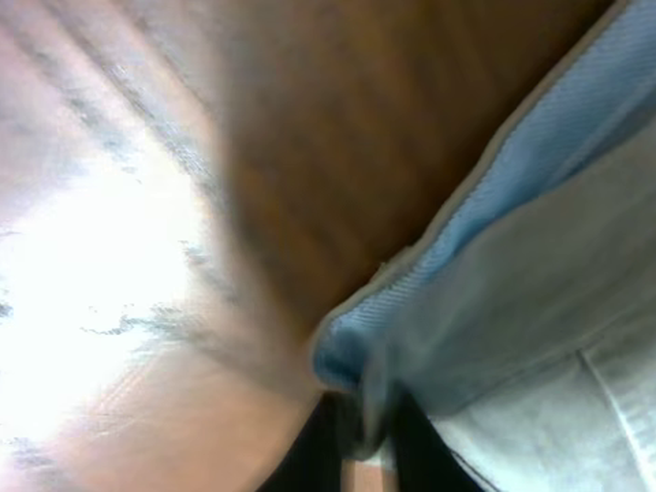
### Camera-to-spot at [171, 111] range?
68 mm

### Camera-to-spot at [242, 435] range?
101 mm

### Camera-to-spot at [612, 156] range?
76 mm

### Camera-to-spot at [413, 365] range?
92 mm

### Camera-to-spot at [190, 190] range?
74 mm

